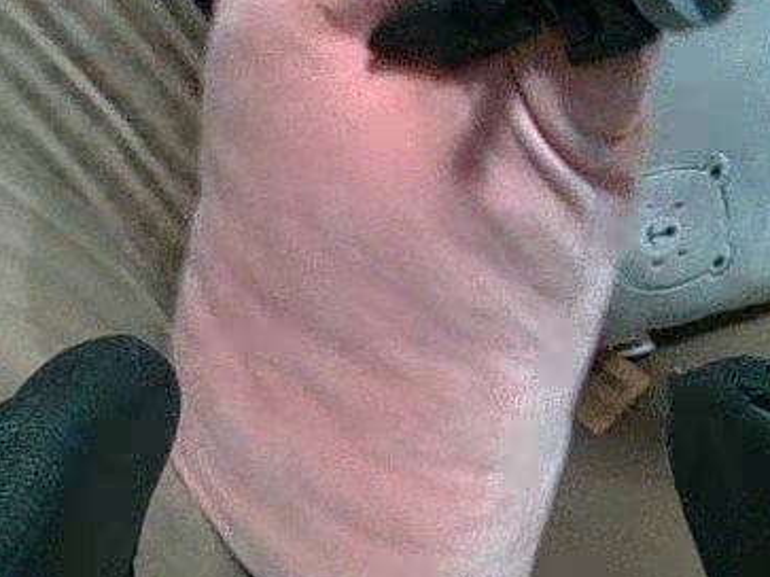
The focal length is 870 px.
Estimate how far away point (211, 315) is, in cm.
46.2
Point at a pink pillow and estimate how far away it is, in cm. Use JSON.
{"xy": [408, 232], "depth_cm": 36.0}
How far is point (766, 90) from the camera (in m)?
0.503
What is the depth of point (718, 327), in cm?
57.7
